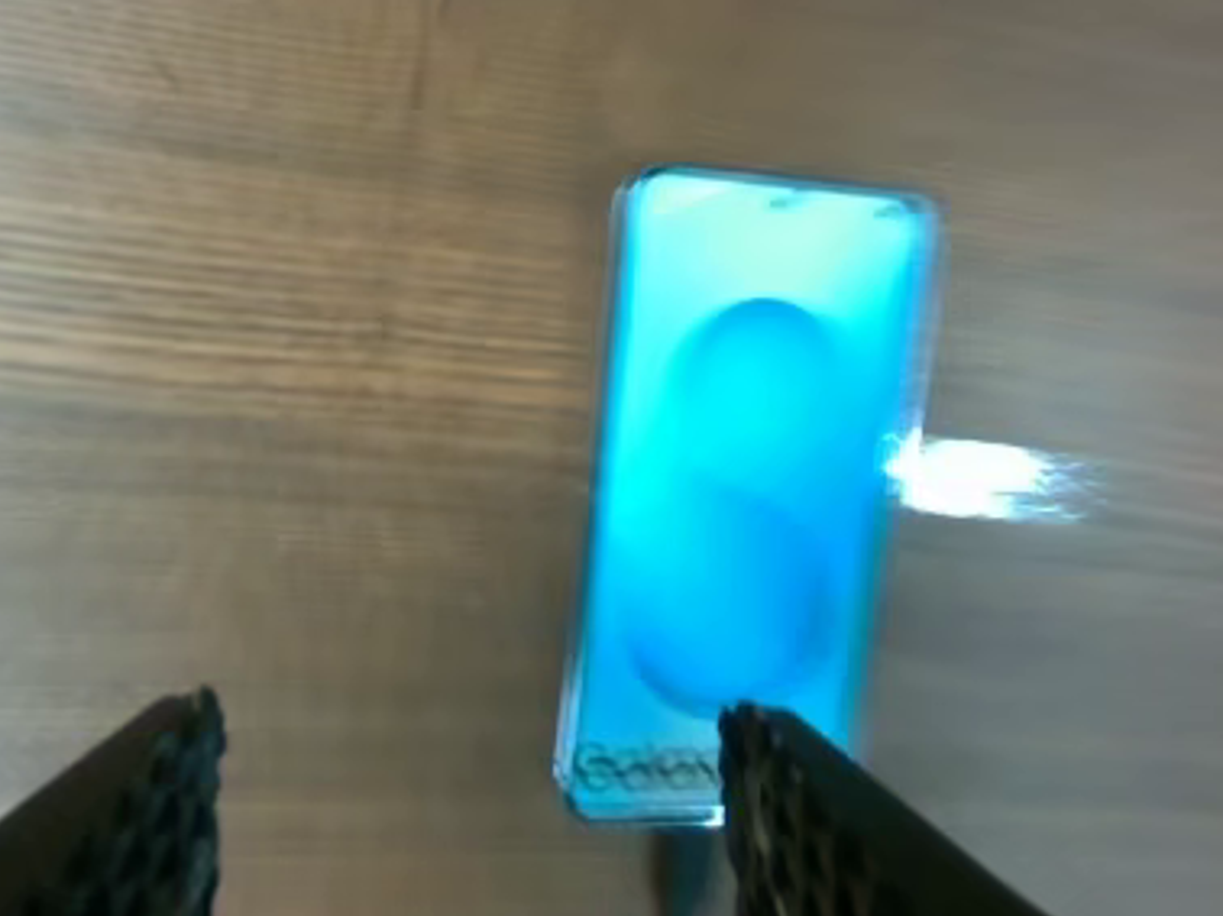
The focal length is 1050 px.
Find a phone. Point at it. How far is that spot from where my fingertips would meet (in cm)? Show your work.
Where the fingertips would meet: pixel (476, 756), depth ≈ 9.5 cm
Phone: pixel (768, 305), depth ≈ 22.5 cm
Forward = object depth − fingertip depth = 22.5 − 9.5 = 13.0 cm
Right of the fingertips ≈ 6.1 cm
Down from the fingertips ≈ -5.1 cm
Total distance = √(forward² + right² + down²) = √(13.0² + 6.1² + (-5.1)²) = 15.2 cm
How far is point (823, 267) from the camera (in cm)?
22.7
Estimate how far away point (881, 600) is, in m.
0.25
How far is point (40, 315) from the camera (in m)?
0.20
